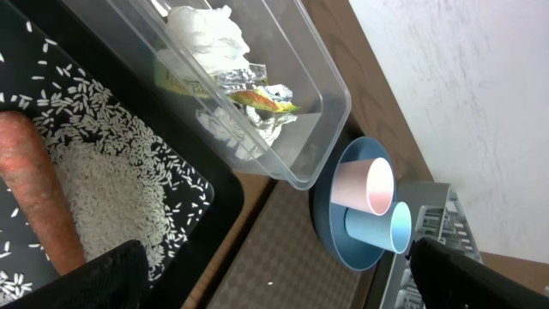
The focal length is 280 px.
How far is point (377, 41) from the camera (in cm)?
53.6
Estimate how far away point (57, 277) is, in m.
0.203
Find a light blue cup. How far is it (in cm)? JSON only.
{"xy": [383, 231], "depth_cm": 39.7}
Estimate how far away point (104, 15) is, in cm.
20.2
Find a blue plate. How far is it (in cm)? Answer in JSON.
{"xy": [358, 254], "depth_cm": 44.4}
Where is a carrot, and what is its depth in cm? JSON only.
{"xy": [27, 171], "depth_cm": 17.4}
